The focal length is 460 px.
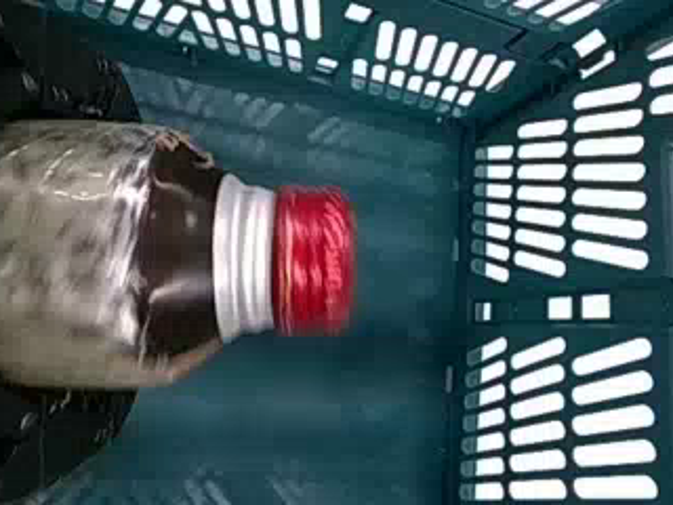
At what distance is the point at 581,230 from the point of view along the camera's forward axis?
0.251m

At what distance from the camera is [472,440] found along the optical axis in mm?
304

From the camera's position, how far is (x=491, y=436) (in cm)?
28.9

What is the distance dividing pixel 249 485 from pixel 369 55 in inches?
11.00

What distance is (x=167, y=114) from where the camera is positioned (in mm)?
290

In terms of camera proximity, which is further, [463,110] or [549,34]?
[463,110]

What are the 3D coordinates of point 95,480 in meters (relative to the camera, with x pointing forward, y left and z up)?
(0.259, 0.141, -0.134)

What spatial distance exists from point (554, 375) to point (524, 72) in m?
0.182

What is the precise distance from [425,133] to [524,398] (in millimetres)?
198

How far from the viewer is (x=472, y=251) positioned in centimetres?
33.0

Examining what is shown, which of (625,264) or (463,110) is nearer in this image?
(625,264)

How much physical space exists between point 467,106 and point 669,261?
6.84 inches

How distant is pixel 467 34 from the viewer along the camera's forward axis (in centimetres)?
25.8

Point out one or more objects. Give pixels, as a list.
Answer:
- red-capped bottle (68, 257)

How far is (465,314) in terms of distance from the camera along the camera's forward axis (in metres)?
0.327

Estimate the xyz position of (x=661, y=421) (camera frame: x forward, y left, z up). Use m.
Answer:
(0.197, -0.137, -0.072)

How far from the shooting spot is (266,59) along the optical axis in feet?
0.970
